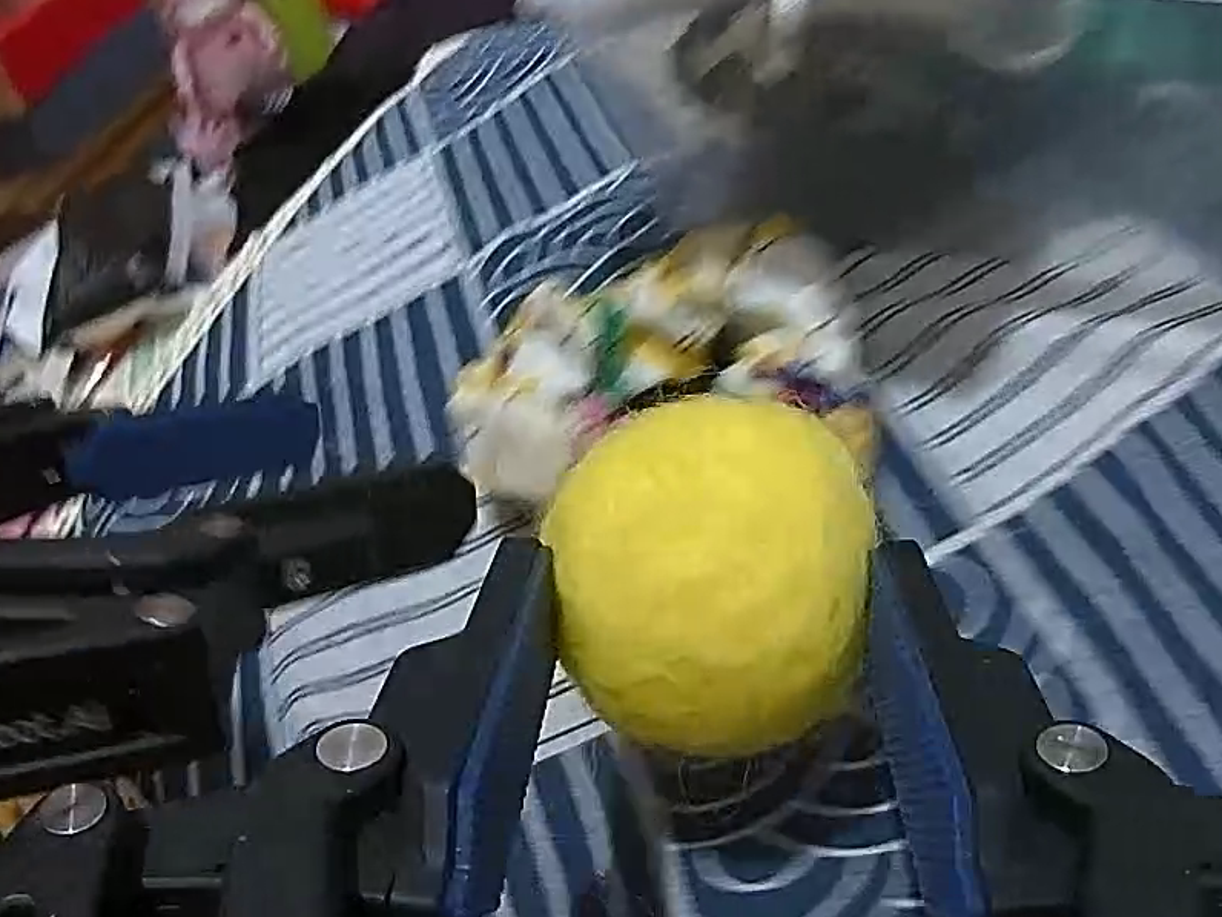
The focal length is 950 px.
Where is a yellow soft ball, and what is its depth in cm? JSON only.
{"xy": [706, 538], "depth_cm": 10.8}
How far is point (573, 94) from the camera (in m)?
0.30
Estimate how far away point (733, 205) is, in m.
0.21
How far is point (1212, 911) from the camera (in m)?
0.06
